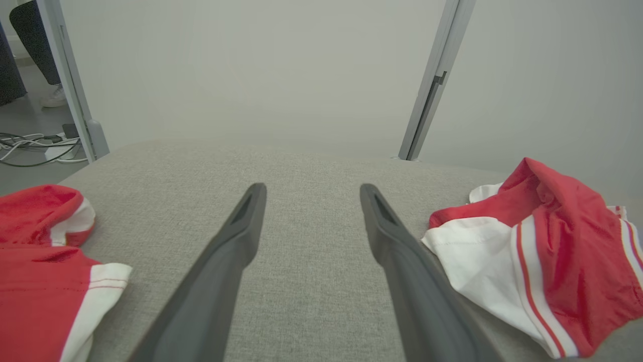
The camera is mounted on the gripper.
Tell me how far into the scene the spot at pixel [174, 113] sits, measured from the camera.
Approx. 73.2 centimeters.
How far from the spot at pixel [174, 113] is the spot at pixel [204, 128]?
Approx. 9.5 centimeters.
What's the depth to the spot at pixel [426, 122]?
Approx. 71.6 centimeters.
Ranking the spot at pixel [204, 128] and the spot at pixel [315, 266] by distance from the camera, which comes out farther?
The spot at pixel [204, 128].
